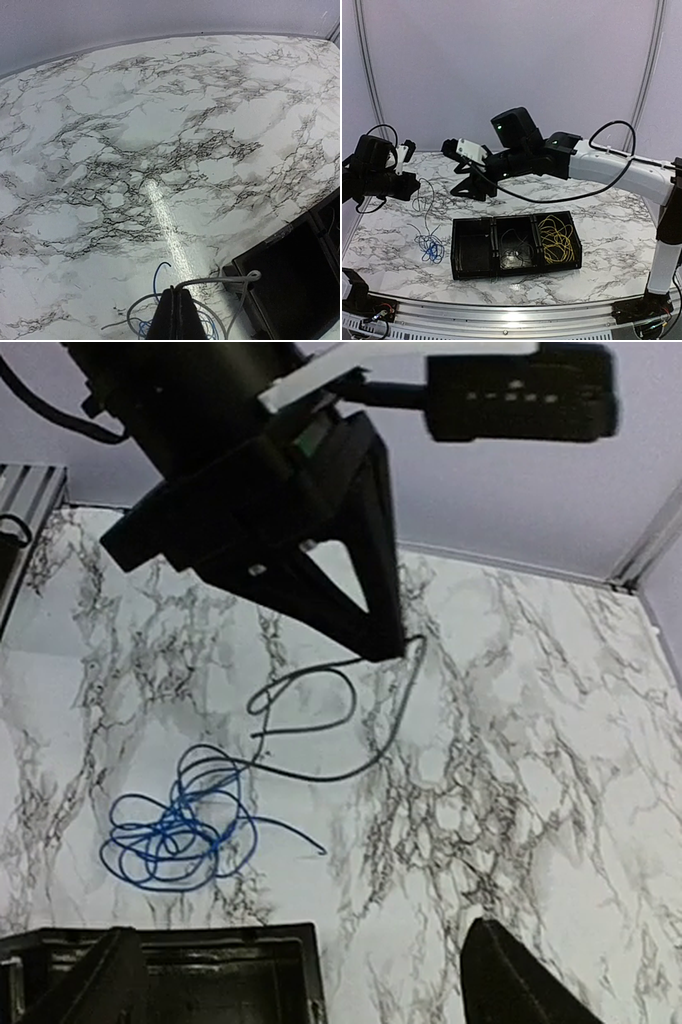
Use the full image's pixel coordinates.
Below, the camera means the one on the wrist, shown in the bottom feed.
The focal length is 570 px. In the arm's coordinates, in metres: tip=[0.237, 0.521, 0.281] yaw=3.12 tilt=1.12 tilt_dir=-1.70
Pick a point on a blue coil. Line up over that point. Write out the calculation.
Blue coil: pixel (178, 829)
Going straight down, the gripper lands at: (214, 1013)
Gap right in the picture ≈ -0.031 m
Gap up in the picture ≈ 0.122 m
Picture right, in the arm's axes = (cos(yaw), sin(yaw)) = (cos(3.12), sin(3.12)) = (-1.000, 0.022)
Picture up, in the arm's axes = (-sin(yaw), cos(yaw)) = (-0.022, -1.000)
Move = gap right × picture right + gap up × picture up = -0.031 × (-1.000, 0.022) + 0.122 × (-0.022, -1.000) = (0.028, -0.123) m
New position = tip + move = (0.237, 0.521) + (0.028, -0.123) = (0.265, 0.398) m
Length of the move = √(0.028² + (-0.123)²) = 0.126 m
Lined up already (within 0.02 m)? 0.126 ≥ 0.02, so no
